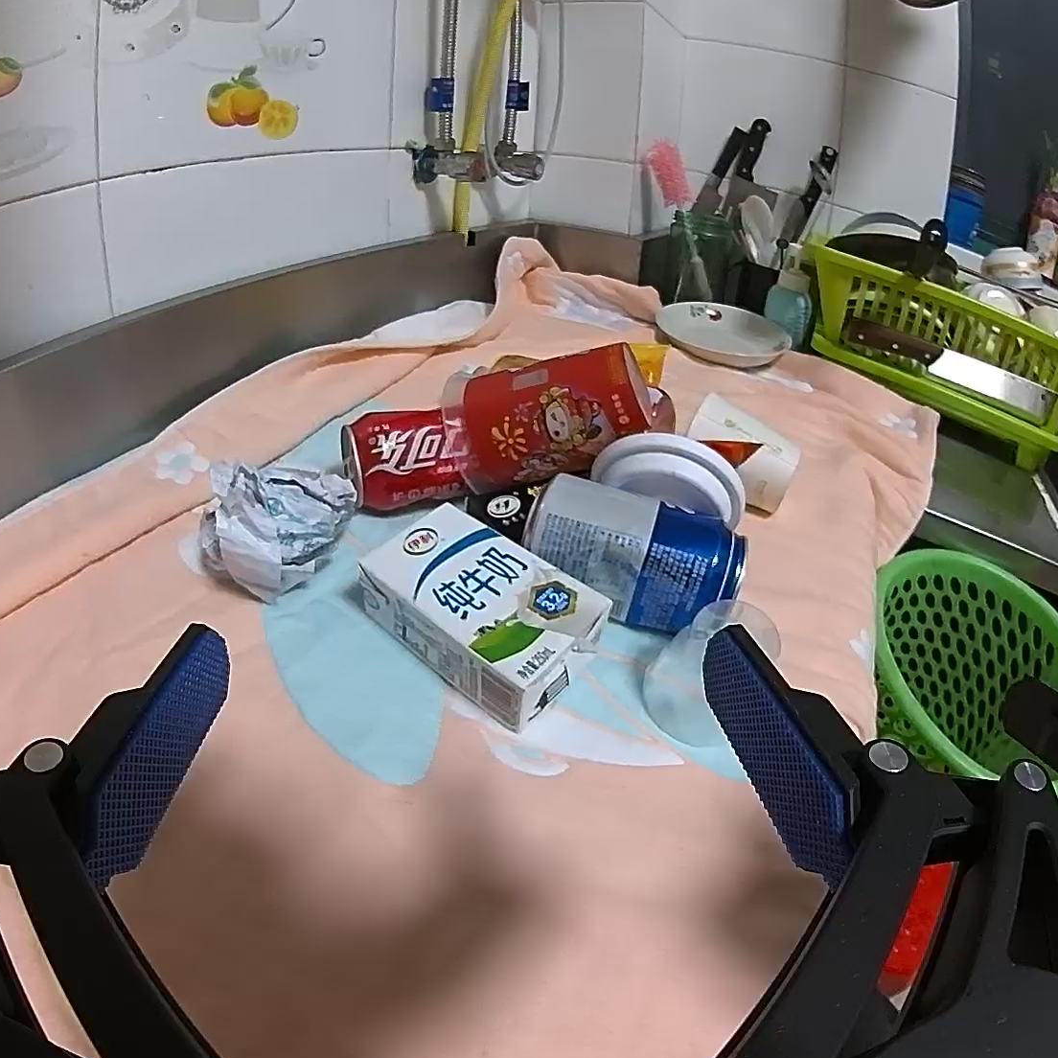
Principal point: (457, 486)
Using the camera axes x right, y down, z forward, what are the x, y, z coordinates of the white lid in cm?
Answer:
(10.9, 0.5, 30.0)
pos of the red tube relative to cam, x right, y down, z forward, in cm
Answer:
(5.3, -2.8, 34.1)
